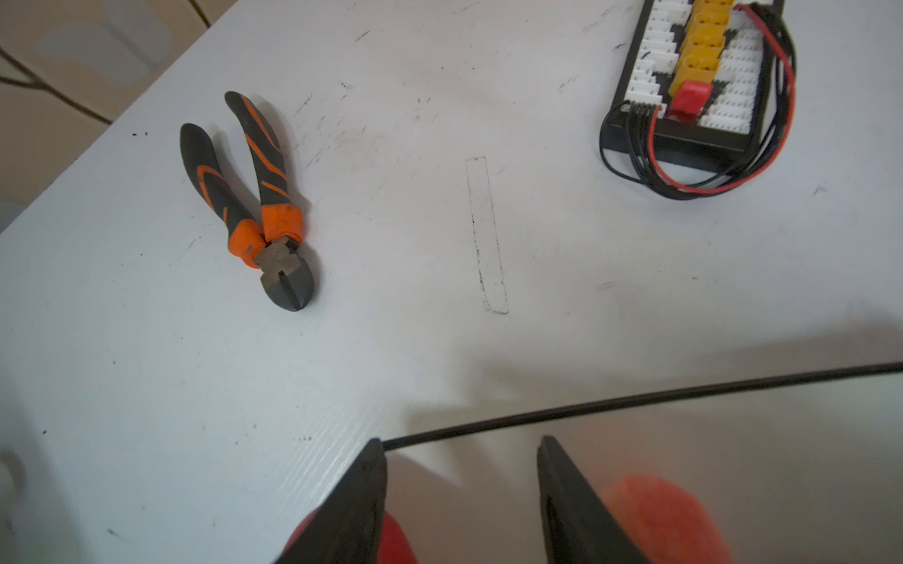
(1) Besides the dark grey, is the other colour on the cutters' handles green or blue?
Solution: Orange
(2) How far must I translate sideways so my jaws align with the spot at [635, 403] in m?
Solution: right 0.072
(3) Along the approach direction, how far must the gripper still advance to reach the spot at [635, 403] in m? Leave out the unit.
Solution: 0.030
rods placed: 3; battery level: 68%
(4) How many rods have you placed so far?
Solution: I have placed 3 rods so far.
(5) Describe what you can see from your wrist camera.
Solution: A scuffed white surface fills most of the view, with a pair of hand cutters on the left and a board with white and yellow connectors and bundled wires at the upper right. A thin dark rod stretches across the lower right, near two dark gripper fingers. Blurry red shapes show at the bottom edge, and a tan surface is in the upper left corner.
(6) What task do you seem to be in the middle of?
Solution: Possibly handling a thin black rod
